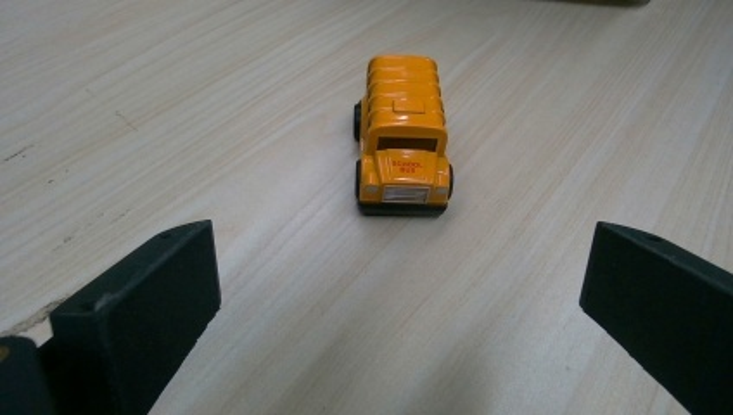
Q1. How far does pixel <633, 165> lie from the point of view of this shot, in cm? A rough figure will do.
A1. I'd estimate 18 centimeters.

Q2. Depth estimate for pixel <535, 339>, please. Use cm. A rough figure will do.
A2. Depth: 13 centimeters.

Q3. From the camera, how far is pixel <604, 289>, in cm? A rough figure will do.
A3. Depth: 8 centimeters.

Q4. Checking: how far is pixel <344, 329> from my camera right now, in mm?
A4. Maybe 134 millimeters.

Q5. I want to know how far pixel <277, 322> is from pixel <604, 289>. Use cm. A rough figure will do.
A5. It's about 10 centimeters.

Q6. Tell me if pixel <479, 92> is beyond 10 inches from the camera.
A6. No

